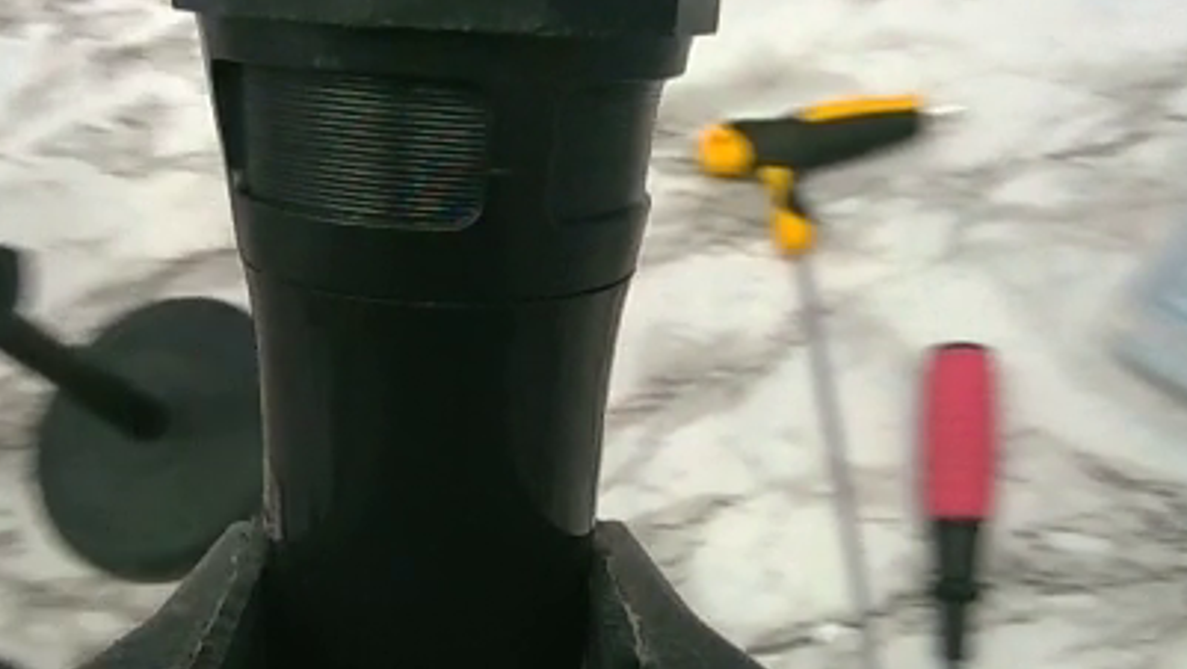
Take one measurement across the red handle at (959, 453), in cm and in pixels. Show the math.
Actual size ≈ 5.4 cm
Edge pixels: (959, 344), (959, 519)
Apparent size = 519 − 344 = 175 px
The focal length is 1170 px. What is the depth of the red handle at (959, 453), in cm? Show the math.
Depth = focal length × actual size / apparent size = 1170 × 5.4 / 175 = 36.1 cm
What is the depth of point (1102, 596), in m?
0.34
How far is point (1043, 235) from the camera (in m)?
0.39
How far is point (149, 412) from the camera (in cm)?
42.0
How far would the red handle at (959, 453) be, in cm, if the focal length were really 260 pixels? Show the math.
Depth = focal length × actual size / apparent size = 260 × 5.4 / 175 = 8.0 cm
